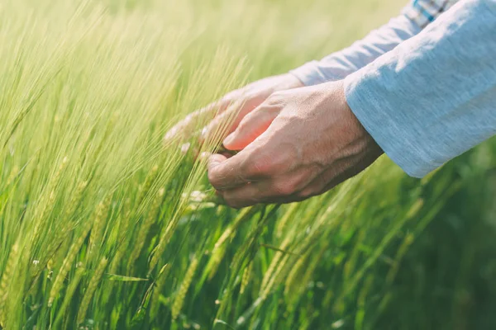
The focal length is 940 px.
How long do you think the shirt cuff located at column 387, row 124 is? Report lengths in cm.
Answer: 12.1
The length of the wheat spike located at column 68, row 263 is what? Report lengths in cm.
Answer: 8.1
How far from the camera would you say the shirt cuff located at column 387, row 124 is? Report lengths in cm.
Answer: 90.2
